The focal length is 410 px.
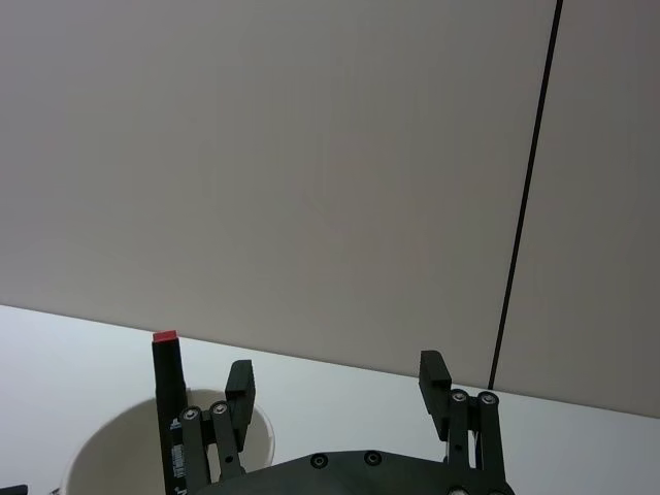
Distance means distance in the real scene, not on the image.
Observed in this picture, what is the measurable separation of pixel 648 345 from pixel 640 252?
0.298 feet

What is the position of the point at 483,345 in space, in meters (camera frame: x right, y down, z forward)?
(0.151, 0.095, 0.391)

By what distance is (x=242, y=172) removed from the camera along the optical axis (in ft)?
1.27

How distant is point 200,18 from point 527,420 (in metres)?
0.45

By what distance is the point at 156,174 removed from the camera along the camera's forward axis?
41.4 centimetres

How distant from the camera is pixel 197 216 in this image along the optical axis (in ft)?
1.38

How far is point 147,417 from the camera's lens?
217mm

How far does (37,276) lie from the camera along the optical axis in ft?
1.71

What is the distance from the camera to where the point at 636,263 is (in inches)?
12.73

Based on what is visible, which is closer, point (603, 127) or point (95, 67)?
point (603, 127)

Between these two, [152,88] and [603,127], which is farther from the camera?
[152,88]

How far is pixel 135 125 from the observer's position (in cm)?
39.8

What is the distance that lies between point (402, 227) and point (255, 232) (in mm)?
147

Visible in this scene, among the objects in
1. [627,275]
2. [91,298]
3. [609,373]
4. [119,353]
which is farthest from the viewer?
[91,298]

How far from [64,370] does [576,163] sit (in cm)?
51.8

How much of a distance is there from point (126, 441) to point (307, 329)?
0.808 feet

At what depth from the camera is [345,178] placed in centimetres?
36.2

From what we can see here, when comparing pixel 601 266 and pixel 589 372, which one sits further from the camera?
pixel 589 372

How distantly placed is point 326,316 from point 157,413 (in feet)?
0.79

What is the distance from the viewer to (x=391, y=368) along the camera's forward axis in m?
0.43

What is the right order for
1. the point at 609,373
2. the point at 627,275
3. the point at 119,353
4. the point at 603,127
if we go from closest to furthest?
the point at 603,127, the point at 627,275, the point at 609,373, the point at 119,353

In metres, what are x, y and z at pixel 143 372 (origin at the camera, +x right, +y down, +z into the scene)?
(-0.190, 0.130, 0.418)

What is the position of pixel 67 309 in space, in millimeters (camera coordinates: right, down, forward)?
(-341, 82, 530)
